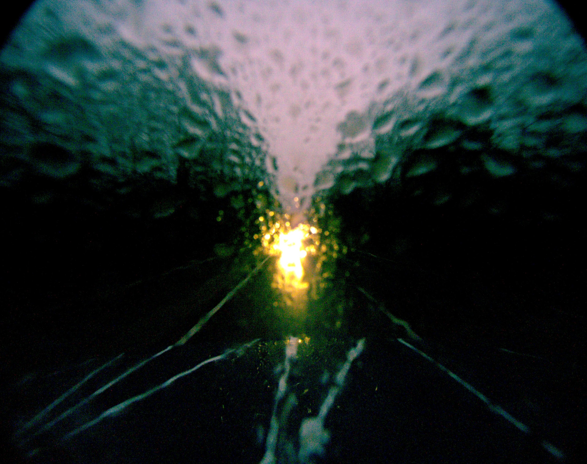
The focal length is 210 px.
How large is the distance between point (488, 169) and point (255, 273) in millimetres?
16805

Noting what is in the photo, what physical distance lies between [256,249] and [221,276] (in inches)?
499

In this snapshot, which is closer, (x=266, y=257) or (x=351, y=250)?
(x=266, y=257)

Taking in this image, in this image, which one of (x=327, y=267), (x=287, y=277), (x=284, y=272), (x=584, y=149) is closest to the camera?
(x=287, y=277)

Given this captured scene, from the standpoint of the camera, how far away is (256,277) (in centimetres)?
771

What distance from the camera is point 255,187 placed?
41.0 m

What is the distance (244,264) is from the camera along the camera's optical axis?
11.6 meters

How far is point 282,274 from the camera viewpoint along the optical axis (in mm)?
7962

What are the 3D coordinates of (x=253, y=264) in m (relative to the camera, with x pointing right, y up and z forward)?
(-2.27, -1.65, 11.50)

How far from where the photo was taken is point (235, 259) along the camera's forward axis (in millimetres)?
13660

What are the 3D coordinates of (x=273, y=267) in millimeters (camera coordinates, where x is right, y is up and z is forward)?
(-1010, -1561, 9871)

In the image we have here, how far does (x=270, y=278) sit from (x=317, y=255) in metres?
5.90

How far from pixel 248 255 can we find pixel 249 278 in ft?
26.9

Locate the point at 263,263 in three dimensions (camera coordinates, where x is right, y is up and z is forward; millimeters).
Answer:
(-1661, -1566, 11091)

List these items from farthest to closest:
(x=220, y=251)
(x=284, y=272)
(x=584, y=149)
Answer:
(x=220, y=251)
(x=584, y=149)
(x=284, y=272)

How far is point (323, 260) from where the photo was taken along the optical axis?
36.1 feet

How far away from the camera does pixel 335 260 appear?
10967 millimetres

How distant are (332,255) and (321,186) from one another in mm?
64662

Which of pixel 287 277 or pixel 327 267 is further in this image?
pixel 327 267

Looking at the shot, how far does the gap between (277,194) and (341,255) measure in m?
28.7

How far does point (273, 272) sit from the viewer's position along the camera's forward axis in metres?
8.55

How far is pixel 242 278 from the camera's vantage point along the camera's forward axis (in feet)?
25.0

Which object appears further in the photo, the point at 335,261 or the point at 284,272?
the point at 335,261
